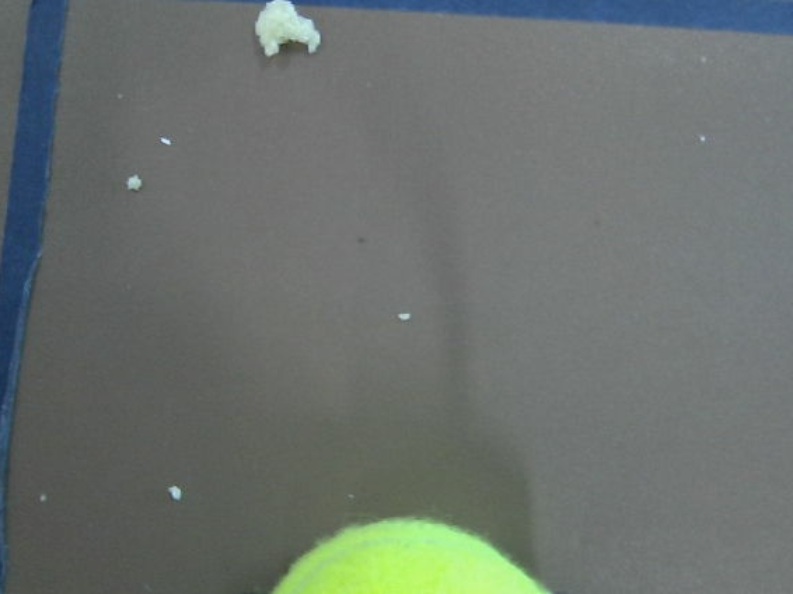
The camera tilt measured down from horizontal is 85°.
